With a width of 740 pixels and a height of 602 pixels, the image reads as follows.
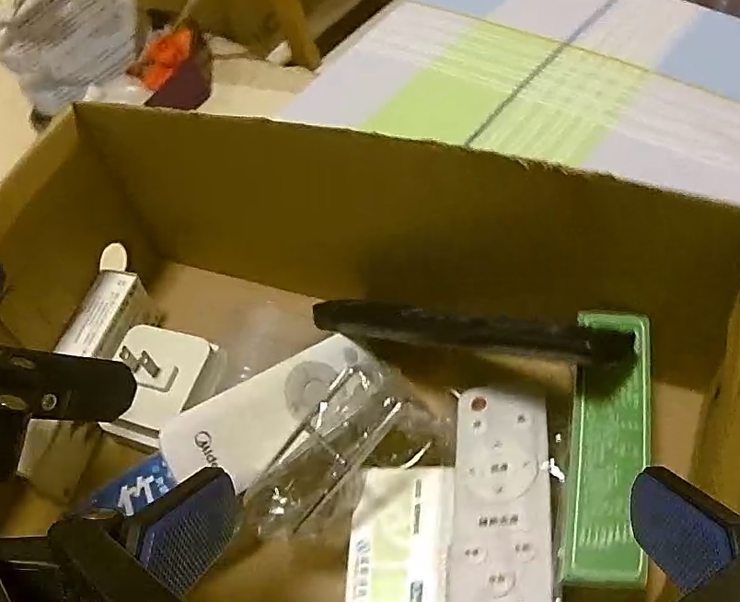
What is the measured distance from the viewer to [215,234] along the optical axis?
366mm

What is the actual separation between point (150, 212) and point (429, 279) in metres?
0.168

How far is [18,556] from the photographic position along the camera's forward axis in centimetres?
8.0

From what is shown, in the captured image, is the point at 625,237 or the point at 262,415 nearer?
the point at 625,237

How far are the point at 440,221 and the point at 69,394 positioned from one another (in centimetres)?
16.7

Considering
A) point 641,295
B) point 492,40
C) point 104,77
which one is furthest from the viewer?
point 104,77

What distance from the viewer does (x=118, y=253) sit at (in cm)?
38.2

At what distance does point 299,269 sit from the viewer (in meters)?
0.360

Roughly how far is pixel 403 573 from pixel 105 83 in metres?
0.954

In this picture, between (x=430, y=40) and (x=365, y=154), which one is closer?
(x=365, y=154)

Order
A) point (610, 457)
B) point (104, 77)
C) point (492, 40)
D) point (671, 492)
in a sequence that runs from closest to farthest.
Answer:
point (671, 492) → point (610, 457) → point (492, 40) → point (104, 77)

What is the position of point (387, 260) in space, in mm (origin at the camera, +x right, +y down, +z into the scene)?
(8, -19, 320)

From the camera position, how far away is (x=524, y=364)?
1.041 ft

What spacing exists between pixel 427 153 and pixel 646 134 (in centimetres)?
22.7

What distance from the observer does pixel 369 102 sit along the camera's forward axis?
0.474 meters

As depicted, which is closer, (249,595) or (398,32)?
(249,595)

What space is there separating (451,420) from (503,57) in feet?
0.959

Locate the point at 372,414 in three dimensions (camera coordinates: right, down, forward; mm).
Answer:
(1, 43, 257)

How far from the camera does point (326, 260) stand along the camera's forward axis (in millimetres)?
342

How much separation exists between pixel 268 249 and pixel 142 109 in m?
0.099

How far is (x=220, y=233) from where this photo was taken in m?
0.363

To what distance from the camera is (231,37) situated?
1.113 m

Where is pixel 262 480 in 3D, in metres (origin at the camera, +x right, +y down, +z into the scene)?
(-0.042, 0.069, 0.260)
